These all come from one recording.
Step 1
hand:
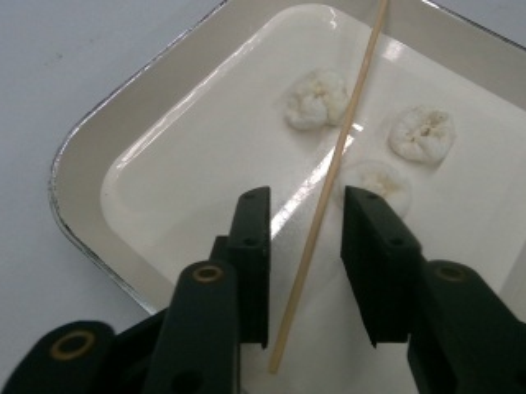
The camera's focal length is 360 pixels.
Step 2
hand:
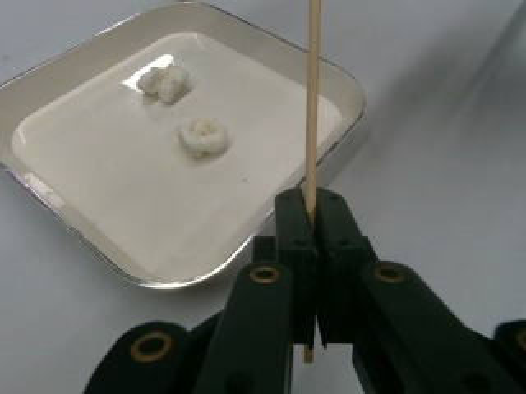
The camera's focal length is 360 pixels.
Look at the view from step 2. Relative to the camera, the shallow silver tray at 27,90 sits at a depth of 185 millimeters.
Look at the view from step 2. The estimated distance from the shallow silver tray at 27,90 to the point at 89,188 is 68 millimeters.
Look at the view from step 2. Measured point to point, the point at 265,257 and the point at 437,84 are 192 millimeters apart.
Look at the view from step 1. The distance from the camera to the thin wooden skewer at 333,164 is 129 millimeters.
